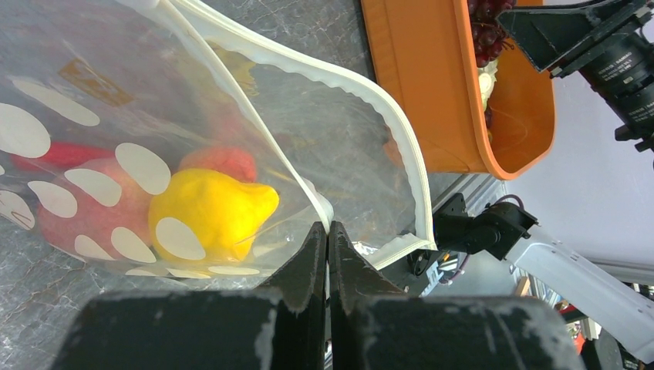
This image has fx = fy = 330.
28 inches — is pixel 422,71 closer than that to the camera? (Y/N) Y
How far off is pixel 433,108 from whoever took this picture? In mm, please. The depth is 432 millimetres.
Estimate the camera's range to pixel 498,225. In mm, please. 497 millimetres or so.
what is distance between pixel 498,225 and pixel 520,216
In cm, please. About 3.9 centimetres.
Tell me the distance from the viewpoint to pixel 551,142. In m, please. Roughly 0.514 metres from the viewpoint.
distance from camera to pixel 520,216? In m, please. Roughly 0.503 metres.
